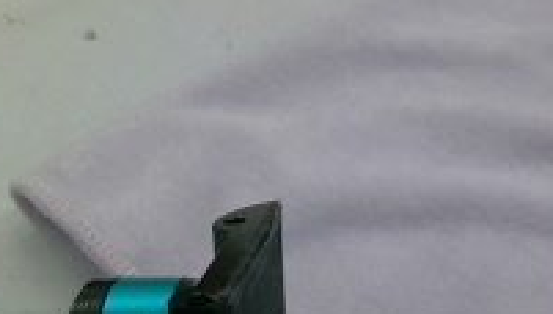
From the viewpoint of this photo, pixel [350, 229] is 20 cm away.
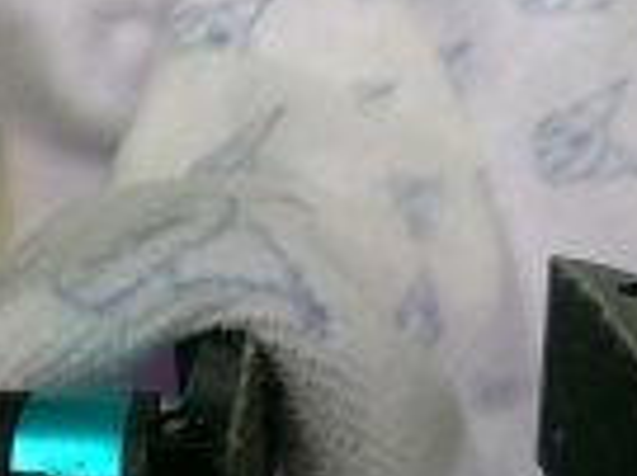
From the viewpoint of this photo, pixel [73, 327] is 10 cm away.
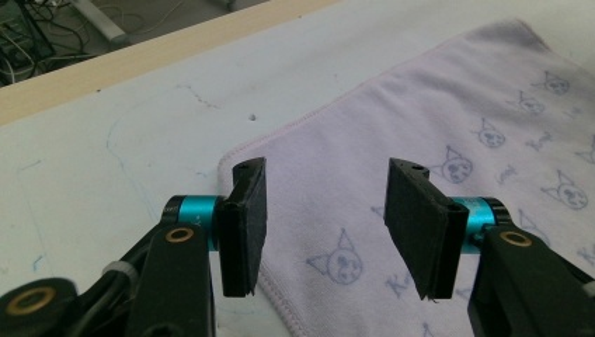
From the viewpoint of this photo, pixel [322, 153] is 21 cm away.
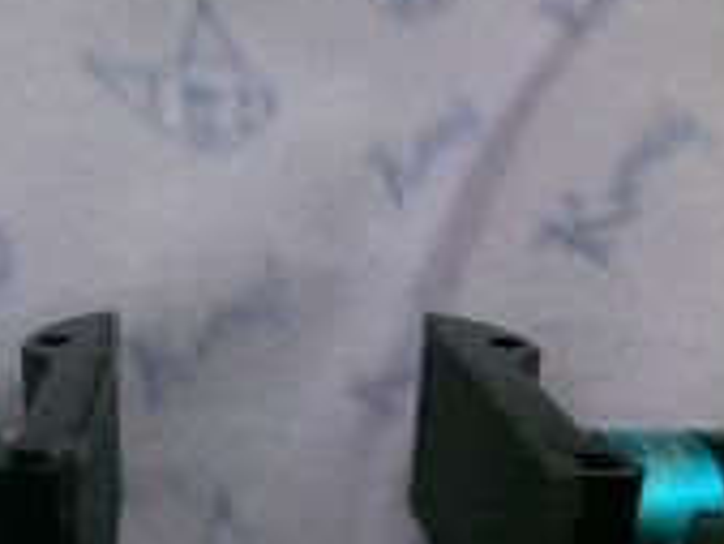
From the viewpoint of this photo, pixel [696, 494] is 8 cm away.
